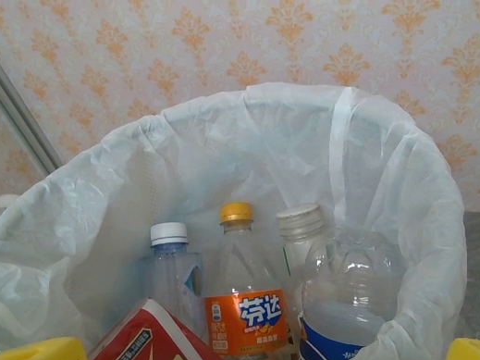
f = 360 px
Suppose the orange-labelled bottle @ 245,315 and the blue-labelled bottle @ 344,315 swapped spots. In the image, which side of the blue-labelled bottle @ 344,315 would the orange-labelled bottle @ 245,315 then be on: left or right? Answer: right
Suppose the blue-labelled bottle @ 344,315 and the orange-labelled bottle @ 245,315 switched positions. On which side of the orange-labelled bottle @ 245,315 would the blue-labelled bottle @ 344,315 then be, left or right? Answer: left
